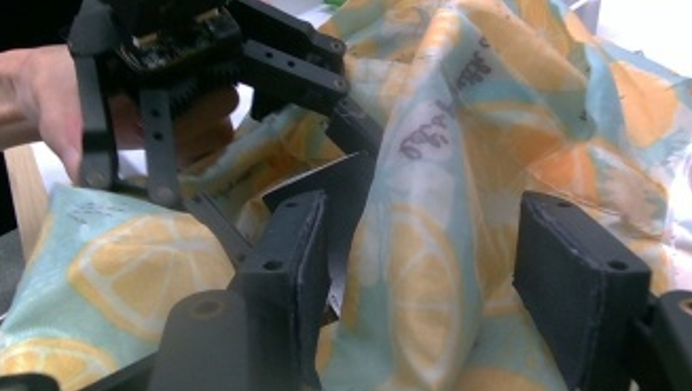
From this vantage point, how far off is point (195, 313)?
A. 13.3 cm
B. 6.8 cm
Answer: B.
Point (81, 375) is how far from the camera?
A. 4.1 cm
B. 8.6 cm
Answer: B.
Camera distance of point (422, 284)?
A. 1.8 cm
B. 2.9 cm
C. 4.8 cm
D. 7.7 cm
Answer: D.
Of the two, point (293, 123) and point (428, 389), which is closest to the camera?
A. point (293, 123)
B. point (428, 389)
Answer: B.
